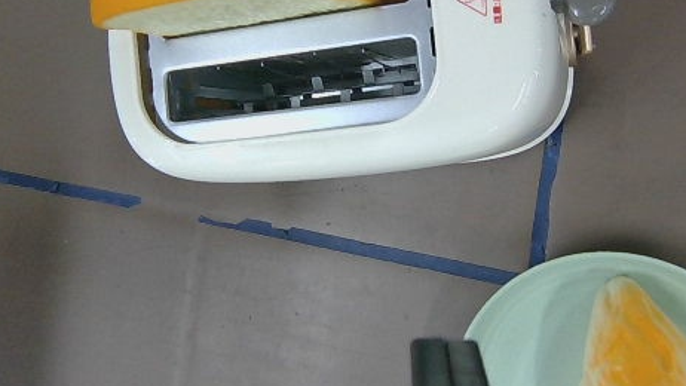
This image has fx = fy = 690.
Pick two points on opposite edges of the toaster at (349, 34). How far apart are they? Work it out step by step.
Physical span ~ 22.4 cm
Edge pixels: (111, 64), (566, 7)
Span in pixels = sqrt((566 - 111)**2 + (64 - 7)**2) = 459 px
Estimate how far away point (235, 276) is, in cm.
50.6
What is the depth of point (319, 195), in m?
0.488
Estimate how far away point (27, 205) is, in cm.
55.7
